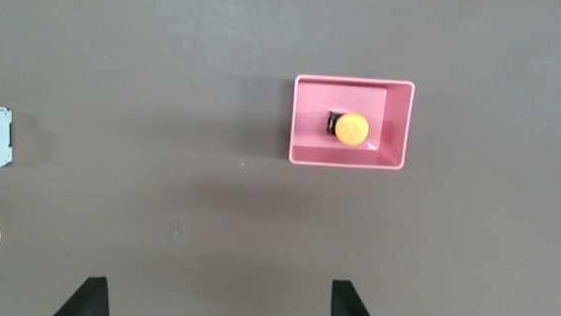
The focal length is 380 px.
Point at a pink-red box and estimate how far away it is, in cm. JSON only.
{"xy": [382, 99], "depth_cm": 52.6}
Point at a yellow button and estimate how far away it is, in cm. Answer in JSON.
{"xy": [351, 125], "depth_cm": 45.1}
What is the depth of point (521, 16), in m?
0.503
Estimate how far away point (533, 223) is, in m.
0.569
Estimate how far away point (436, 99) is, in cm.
52.8
